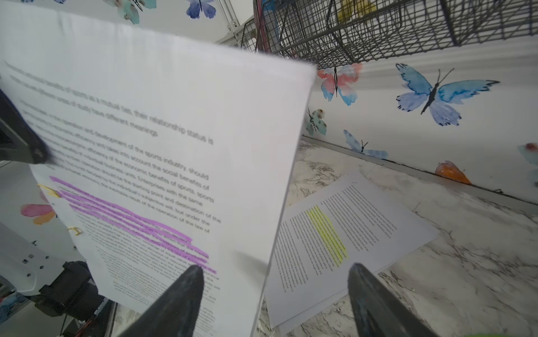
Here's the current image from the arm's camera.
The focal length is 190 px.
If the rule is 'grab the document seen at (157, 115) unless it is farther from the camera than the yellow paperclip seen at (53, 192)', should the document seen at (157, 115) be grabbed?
yes
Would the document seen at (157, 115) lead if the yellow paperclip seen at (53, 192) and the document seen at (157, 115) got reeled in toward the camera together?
yes
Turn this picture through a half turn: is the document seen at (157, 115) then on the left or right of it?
right
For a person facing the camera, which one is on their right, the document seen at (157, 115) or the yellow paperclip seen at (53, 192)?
the yellow paperclip
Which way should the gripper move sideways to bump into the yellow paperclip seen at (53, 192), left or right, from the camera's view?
left
